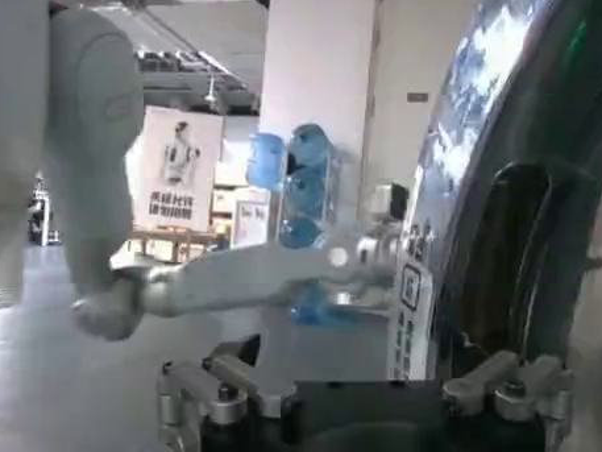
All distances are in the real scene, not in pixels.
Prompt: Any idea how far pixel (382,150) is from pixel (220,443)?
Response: 4.29m

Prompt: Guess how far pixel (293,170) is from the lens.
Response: 4.08m

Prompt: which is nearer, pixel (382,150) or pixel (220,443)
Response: pixel (220,443)

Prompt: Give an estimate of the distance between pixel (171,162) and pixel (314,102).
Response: 1.53m

